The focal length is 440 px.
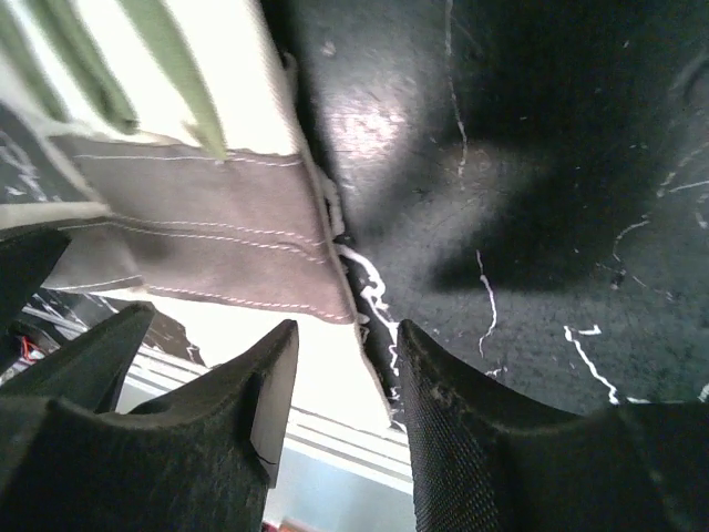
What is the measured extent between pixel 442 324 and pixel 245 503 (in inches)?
4.07

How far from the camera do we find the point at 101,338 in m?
0.155

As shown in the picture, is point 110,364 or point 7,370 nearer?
point 110,364

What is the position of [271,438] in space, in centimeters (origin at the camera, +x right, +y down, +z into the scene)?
(-1.9, 3.9, 10.1)

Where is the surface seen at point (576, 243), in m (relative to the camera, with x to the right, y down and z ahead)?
(0.059, -0.007, 0.115)

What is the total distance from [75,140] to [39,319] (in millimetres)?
348

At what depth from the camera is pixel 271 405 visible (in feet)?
0.328

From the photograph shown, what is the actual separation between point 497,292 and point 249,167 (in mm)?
87

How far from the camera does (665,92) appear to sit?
0.083m

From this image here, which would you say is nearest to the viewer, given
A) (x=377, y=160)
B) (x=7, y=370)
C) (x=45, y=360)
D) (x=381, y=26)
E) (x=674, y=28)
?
(x=674, y=28)

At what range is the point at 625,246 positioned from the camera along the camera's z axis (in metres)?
0.110

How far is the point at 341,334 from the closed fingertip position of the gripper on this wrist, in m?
0.032

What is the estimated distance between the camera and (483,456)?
55 mm

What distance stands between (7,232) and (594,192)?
22.8cm

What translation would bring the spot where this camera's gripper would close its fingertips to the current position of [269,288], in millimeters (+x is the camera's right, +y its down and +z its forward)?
(-32, -12, 26)

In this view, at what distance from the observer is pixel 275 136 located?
0.385 feet

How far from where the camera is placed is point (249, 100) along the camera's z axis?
11.1 cm

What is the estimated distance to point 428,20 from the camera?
9.2 cm

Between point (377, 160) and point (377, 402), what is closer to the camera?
point (377, 160)

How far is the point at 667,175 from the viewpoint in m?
0.094

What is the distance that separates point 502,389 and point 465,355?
0.086 m

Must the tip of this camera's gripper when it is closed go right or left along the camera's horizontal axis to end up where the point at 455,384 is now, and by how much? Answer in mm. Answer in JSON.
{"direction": "right", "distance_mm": 23}

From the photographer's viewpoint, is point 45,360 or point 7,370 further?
point 7,370

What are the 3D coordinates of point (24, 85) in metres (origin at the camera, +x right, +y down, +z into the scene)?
(-0.114, -0.064, 0.149)

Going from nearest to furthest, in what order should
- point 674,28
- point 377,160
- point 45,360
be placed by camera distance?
point 674,28
point 377,160
point 45,360

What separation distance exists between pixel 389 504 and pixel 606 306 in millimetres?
306

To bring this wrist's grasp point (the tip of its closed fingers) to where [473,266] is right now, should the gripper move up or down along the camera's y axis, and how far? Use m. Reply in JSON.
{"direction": "up", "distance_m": 0.021}
